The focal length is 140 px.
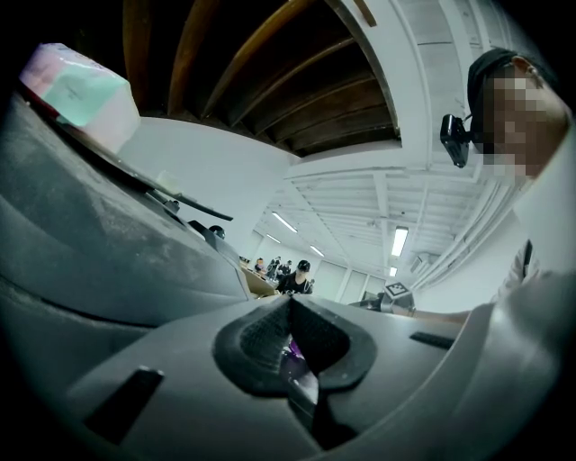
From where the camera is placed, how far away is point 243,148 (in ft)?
3.994

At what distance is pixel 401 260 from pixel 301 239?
10.387ft

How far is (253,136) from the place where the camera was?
1.217m

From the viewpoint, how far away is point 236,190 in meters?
1.306

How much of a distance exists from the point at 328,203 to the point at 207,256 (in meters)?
2.824

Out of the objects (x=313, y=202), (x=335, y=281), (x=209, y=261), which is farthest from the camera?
(x=335, y=281)

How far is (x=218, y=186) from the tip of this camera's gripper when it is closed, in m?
1.326

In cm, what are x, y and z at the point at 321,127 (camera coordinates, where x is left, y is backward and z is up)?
(-32.9, -113.2, 100.0)

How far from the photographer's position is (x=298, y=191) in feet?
9.060

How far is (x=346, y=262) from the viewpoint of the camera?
14.925 ft

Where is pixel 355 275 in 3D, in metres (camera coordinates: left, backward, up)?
(-2.467, -4.511, -1.682)

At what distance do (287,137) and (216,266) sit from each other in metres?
1.515

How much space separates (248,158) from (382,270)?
523.9cm

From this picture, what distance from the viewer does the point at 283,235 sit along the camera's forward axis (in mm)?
4885

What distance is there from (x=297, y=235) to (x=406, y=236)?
326.0 centimetres

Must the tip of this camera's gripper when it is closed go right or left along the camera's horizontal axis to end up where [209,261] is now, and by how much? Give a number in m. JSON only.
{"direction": "left", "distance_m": 0.084}

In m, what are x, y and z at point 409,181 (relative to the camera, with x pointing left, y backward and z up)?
(-1.526, -1.329, 0.602)

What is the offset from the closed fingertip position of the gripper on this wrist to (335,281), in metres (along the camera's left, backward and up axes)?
(-1.723, -4.558, -1.878)

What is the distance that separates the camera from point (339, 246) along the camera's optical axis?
421.6 centimetres

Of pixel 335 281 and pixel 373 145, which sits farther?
pixel 335 281

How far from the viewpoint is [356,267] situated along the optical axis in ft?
14.726

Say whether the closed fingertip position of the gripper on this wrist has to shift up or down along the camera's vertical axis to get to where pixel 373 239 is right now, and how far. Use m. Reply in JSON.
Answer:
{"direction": "down", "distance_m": 0.221}

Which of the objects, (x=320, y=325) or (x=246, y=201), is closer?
(x=320, y=325)

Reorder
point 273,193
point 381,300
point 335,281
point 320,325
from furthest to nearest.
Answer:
point 335,281
point 273,193
point 381,300
point 320,325

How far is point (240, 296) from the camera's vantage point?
0.127 metres

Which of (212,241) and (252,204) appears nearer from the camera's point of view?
(212,241)

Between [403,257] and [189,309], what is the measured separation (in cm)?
413.8
